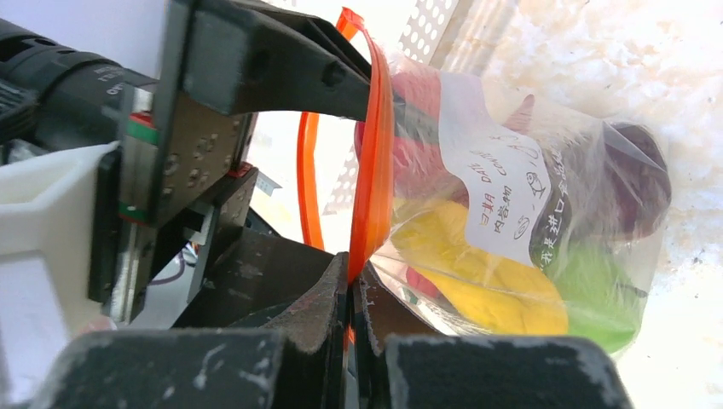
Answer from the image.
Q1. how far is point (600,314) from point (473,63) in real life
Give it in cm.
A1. roughly 24.3 centimeters

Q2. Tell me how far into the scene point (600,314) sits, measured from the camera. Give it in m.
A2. roughly 0.278 meters

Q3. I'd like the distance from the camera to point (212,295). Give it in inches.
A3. roughly 6.3 inches

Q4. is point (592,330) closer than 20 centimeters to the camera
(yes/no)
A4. no

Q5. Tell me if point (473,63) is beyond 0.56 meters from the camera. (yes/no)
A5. no

